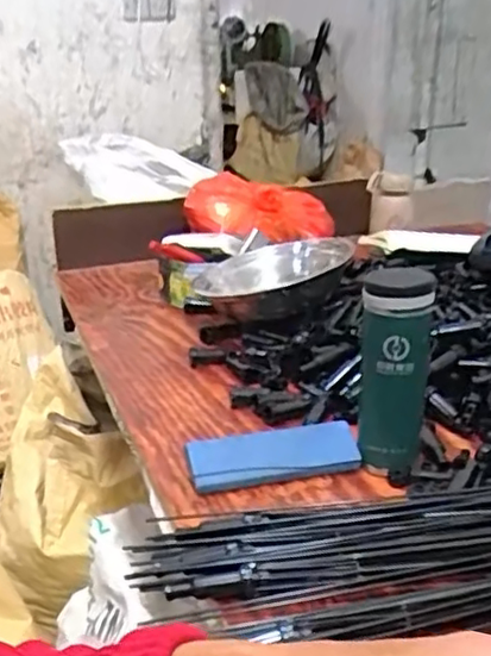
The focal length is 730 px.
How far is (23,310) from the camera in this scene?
253.3cm

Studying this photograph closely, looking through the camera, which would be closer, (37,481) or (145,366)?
(145,366)

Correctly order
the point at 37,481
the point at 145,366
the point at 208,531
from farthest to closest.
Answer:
the point at 37,481 > the point at 145,366 > the point at 208,531

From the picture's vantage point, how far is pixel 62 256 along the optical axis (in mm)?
1481

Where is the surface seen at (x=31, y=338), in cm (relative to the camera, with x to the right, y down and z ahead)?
(-73.1, 3.9, 248.6)

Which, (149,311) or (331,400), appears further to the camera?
(149,311)

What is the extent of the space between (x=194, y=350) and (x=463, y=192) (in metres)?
0.995

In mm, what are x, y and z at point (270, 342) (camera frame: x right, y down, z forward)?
(34, 21, 1017)

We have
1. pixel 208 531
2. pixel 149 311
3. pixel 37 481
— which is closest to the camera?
pixel 208 531

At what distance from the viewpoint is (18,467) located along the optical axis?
140.0cm

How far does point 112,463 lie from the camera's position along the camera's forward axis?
1.286 meters

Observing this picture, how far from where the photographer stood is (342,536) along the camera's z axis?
21.97 inches

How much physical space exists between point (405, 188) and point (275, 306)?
1.850 feet

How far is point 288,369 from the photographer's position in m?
0.901

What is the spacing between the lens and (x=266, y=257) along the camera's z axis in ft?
3.813

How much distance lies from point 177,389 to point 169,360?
3.94 inches

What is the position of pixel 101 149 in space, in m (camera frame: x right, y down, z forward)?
(-0.485, -0.591, 2.535)

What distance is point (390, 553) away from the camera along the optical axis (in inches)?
21.67

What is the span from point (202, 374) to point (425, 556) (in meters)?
0.457

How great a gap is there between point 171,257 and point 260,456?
0.585m

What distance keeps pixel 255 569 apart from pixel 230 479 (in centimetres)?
14.4

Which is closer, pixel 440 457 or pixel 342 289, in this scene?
pixel 440 457

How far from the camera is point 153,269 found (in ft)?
4.614
